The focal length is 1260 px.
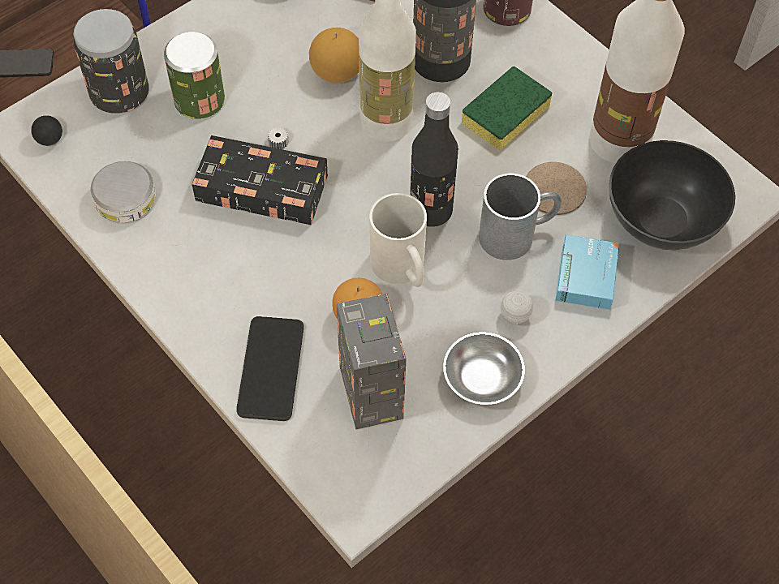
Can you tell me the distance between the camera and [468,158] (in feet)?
5.874

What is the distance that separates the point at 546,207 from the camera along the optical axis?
1.744 meters

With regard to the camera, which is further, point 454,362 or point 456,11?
point 456,11

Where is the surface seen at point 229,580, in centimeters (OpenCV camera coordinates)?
(-29.3, 52.7, 230.0)

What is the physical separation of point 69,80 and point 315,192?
438mm

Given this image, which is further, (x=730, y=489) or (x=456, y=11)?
(x=730, y=489)

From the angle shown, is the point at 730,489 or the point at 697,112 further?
the point at 697,112

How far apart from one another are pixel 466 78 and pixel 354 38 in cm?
17.9

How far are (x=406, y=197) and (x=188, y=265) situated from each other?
0.312 meters

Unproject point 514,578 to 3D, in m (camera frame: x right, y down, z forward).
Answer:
(0.228, 0.525, 2.306)

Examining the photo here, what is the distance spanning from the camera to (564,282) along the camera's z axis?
165.5 centimetres

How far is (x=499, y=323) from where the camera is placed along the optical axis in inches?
65.07

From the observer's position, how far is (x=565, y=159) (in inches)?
70.52

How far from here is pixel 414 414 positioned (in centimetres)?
158.4

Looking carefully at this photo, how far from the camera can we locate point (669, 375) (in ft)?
8.281

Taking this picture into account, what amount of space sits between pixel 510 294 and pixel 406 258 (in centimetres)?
14.2

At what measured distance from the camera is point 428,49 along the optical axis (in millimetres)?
1808
